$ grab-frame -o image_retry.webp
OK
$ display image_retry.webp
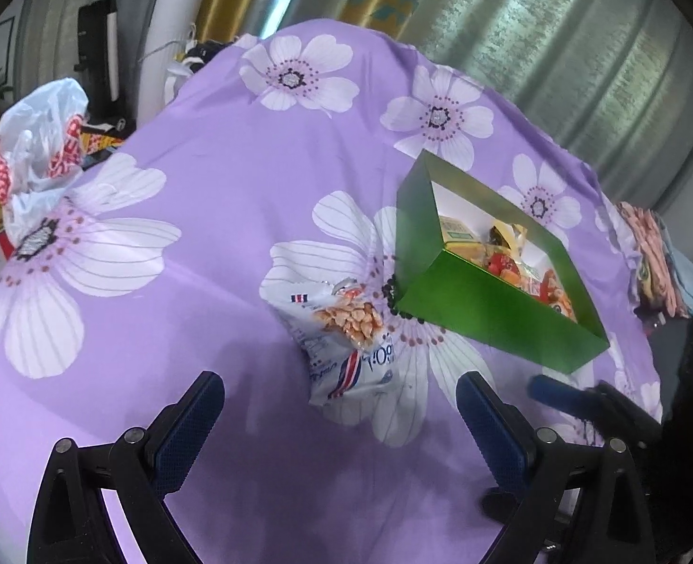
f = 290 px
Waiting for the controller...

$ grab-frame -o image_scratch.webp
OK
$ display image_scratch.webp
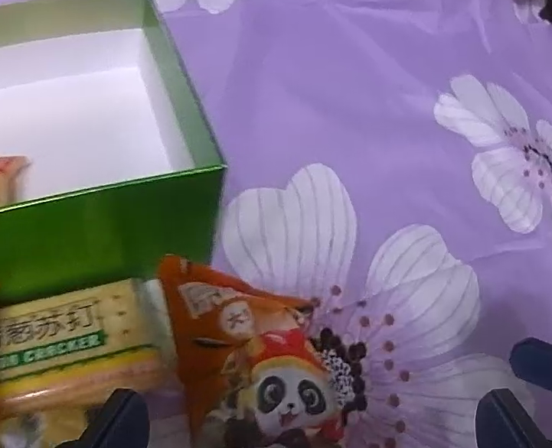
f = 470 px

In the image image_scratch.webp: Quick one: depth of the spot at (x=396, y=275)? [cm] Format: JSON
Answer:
{"answer_cm": 24.4}
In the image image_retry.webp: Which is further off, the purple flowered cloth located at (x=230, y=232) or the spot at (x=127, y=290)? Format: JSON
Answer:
{"answer": "purple flowered cloth located at (x=230, y=232)"}
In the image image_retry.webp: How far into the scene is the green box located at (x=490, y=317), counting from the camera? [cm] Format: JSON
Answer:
{"answer_cm": 20.5}
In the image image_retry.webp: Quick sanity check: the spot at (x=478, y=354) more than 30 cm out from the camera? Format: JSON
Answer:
{"answer": false}
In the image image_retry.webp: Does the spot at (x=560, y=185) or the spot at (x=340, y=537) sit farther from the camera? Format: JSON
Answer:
{"answer": "spot at (x=560, y=185)"}
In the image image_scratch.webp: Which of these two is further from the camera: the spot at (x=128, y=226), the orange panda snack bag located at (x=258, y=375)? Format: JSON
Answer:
{"answer": "spot at (x=128, y=226)"}
